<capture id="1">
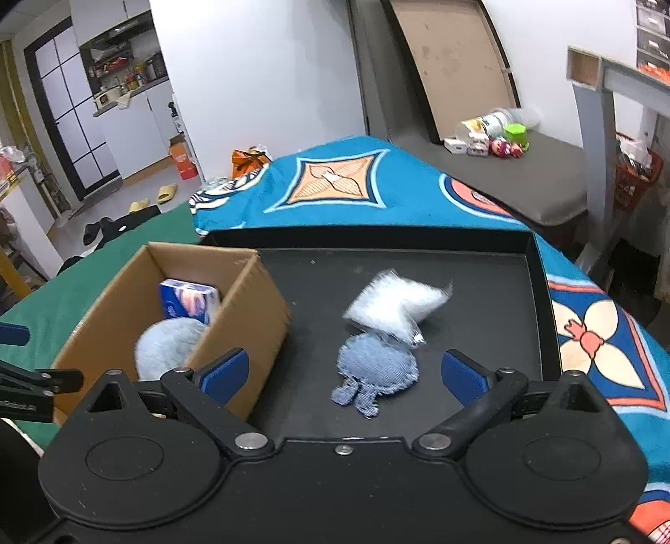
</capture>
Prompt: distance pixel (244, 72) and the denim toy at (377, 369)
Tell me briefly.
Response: Just about 1.459 m.

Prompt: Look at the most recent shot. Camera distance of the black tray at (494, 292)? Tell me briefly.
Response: Approximately 0.278 m.

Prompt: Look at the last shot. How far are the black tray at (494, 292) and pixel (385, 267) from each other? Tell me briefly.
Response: 0.118 m or so.

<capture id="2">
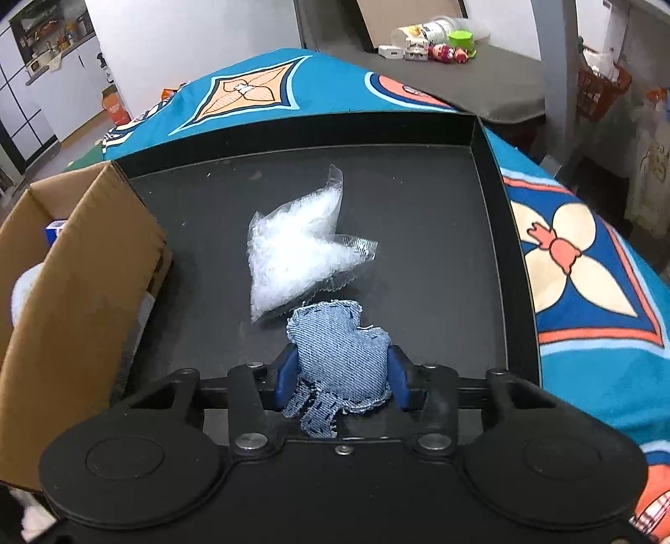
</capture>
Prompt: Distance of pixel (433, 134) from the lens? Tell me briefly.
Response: Approximately 0.238 m.

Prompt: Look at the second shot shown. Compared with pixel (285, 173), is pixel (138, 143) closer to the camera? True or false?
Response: false

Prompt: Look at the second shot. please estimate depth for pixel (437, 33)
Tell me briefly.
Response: Around 0.476 m.

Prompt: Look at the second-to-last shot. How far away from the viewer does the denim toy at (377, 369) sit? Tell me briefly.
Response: I'd estimate 0.233 m.

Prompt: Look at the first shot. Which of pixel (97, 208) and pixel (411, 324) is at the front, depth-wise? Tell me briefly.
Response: Pixel (411, 324) is closest.

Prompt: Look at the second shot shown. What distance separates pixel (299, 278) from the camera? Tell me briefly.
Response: I'd say 0.164 m.

